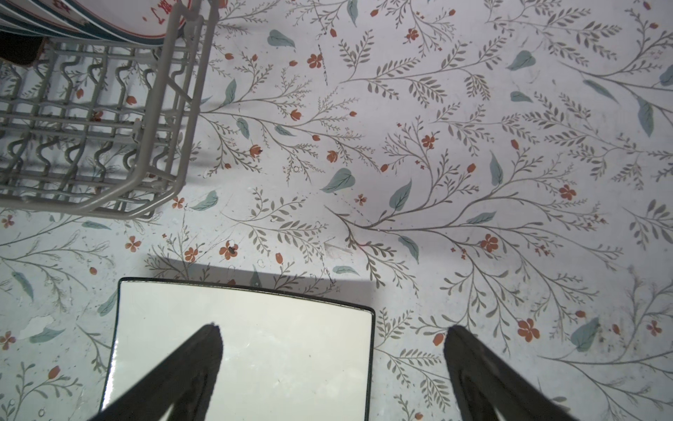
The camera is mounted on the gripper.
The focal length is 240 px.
Prompt: Does steering the gripper right carry it toward the dish rack near 96,151? Yes or no?
Response: no

Prompt: If the goal is alignment with the plate near 134,19, is the correct sideways move for the gripper right or left?
Response: left

Prompt: Which direction in the image, down or up, should the dish rack near 96,151 be moved toward the plate near 134,19?
Response: up

